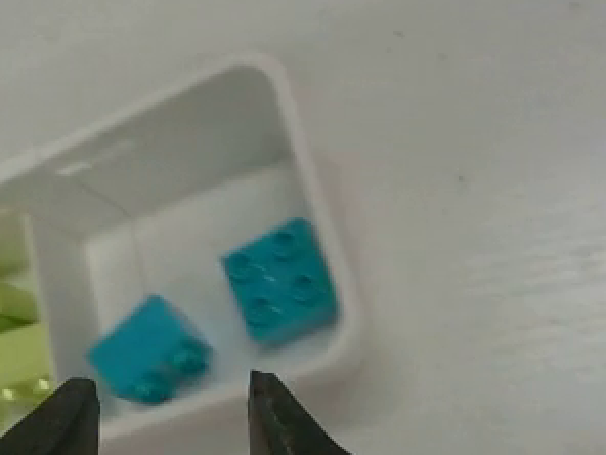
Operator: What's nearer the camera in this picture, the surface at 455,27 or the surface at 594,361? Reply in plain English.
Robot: Going with the surface at 594,361.
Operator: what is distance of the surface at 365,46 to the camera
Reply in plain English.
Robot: The depth is 29.8cm.
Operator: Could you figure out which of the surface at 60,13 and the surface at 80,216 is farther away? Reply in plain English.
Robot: The surface at 60,13, I'd say.
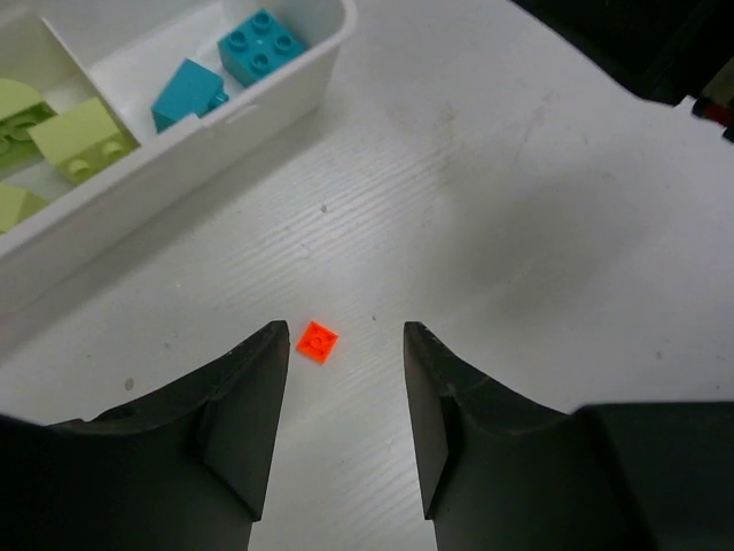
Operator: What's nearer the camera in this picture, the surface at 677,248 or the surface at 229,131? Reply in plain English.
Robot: Going with the surface at 229,131.
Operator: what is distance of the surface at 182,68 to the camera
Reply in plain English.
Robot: The depth is 20.3cm.
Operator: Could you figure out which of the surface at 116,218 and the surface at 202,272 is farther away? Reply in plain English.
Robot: The surface at 202,272, I'd say.
